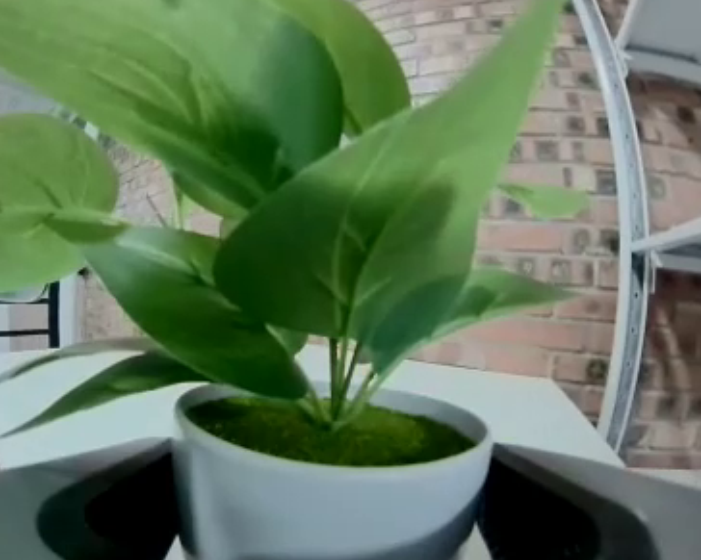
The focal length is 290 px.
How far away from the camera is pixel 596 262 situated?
0.456 meters

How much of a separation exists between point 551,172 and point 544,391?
40.7cm

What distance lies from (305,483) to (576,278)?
0.604 metres

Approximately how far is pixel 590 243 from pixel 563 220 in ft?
0.218

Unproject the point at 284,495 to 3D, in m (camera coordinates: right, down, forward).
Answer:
(-0.012, 0.041, 0.046)

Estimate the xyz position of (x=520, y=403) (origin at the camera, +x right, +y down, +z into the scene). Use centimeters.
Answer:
(24.0, 16.9, 35.7)

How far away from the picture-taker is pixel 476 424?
8.0 cm

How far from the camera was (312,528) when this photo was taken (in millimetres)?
45

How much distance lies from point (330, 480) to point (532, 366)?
1.891ft

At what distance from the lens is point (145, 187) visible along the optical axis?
1055mm

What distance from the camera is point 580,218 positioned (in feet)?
1.549

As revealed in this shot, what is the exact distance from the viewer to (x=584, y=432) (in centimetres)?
25.6

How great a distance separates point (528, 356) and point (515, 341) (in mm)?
39

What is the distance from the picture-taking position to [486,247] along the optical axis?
54.1cm

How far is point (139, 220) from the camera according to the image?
1051 millimetres

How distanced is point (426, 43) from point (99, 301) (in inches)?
67.99

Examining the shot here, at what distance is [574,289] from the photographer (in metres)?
0.469

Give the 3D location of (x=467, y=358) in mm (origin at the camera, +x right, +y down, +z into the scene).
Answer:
(229, 153, 539)
